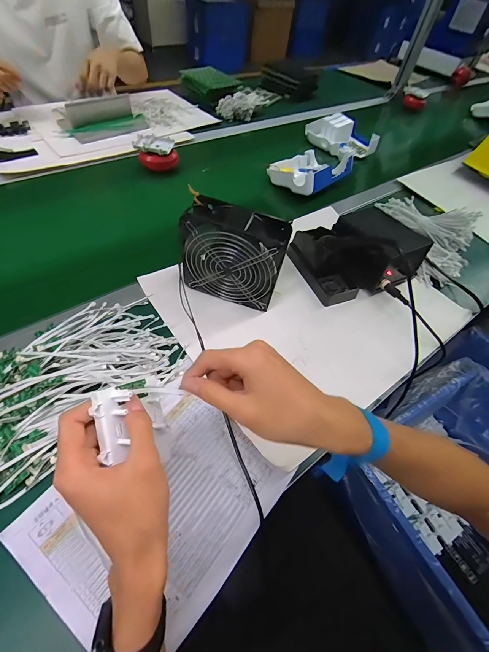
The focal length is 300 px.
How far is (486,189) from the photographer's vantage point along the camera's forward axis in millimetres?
756

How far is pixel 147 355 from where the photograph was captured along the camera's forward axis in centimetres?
41.8

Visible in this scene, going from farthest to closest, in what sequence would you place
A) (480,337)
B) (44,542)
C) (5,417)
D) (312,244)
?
(480,337), (312,244), (5,417), (44,542)

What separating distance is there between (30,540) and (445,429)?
0.88 m

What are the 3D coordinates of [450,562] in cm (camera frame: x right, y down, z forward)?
(43.4, 49.9, 63.7)

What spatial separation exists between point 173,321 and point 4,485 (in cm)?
27.5

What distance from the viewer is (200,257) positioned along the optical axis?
1.481 ft

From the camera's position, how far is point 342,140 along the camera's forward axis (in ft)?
2.92

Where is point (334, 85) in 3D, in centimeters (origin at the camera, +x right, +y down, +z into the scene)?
(39.6, -105.4, 132.2)

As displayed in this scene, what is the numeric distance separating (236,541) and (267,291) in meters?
0.33

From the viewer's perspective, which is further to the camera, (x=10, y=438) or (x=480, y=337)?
(x=480, y=337)

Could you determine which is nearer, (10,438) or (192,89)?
(10,438)

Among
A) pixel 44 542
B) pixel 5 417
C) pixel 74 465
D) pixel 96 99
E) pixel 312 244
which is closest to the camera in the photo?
pixel 74 465

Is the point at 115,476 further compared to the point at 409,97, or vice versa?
the point at 409,97

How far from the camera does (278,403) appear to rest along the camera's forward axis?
0.799 ft

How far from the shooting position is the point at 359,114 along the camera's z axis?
119.1 centimetres

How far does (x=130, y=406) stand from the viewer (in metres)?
0.25

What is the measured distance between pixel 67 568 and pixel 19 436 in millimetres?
146

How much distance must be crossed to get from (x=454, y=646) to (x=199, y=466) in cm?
44.2

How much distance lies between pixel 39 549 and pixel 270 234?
0.44 metres

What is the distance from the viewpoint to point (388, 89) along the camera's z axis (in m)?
1.20

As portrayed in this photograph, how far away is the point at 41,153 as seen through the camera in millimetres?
707

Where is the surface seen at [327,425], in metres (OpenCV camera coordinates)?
(0.067, 0.080, 0.243)
